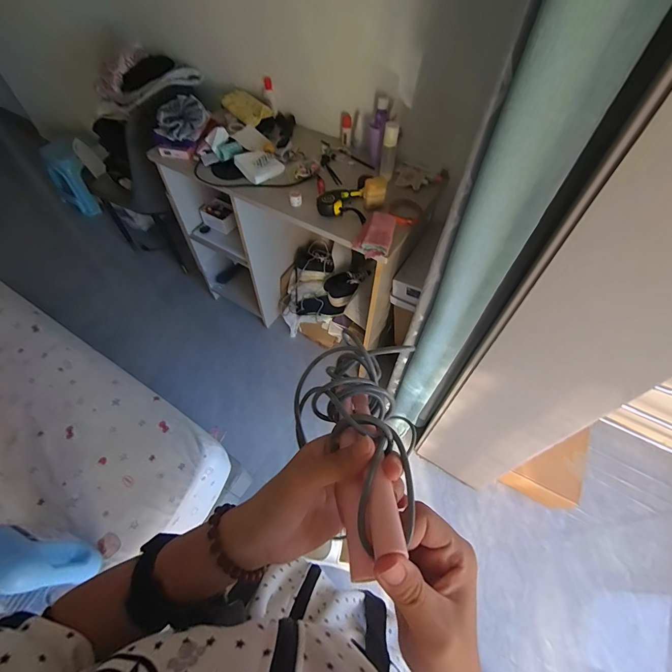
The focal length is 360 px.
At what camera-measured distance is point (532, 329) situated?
0.653 metres

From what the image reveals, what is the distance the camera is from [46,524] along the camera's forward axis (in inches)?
33.36

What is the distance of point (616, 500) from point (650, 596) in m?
0.293

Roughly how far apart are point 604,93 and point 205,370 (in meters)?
1.537

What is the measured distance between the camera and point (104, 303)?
1854 mm

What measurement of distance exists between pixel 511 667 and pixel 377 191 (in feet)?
4.728

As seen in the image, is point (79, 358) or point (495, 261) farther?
point (79, 358)

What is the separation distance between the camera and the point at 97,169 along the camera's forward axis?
1.823 m

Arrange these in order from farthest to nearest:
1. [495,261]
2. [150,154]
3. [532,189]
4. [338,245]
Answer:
1. [338,245]
2. [150,154]
3. [495,261]
4. [532,189]

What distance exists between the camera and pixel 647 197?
0.419 m

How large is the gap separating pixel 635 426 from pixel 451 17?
157.0 cm

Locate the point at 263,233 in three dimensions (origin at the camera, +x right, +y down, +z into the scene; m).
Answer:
(-0.267, -0.377, 1.303)

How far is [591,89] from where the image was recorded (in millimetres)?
418

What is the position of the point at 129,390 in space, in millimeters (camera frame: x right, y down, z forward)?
(-589, 156, 1014)

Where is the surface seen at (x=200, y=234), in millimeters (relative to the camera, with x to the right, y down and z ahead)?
(-546, -411, 1435)

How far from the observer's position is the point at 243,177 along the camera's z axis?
1.065 metres

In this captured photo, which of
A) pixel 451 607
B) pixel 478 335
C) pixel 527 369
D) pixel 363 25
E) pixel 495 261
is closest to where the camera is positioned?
pixel 451 607

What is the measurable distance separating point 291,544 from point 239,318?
1.511 metres

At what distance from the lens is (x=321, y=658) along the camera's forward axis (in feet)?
0.754

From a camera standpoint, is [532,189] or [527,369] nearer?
[532,189]

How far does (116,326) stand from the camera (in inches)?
70.68

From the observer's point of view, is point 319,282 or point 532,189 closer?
point 532,189

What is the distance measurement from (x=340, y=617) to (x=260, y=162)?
109.6 centimetres
